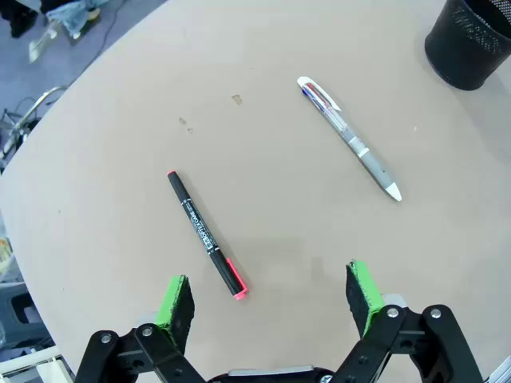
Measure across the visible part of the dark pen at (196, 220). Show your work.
True size ≈ 13.1 cm
Edges: (168, 172), (243, 297)
Size in pixels = √((243 − 168)² + (297 − 172)²) = 146 px
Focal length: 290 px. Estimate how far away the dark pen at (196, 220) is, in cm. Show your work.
Distance = focal length × true size ÷ size in pixels = 290 × 13.1 ÷ 146 = 26.0 cm
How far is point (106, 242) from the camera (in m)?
0.275
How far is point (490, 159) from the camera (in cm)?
21.7
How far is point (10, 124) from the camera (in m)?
1.406
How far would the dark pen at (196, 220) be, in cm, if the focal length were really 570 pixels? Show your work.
Distance = focal length × true size ÷ size in pixels = 570 × 13.1 ÷ 146 = 51.1 cm
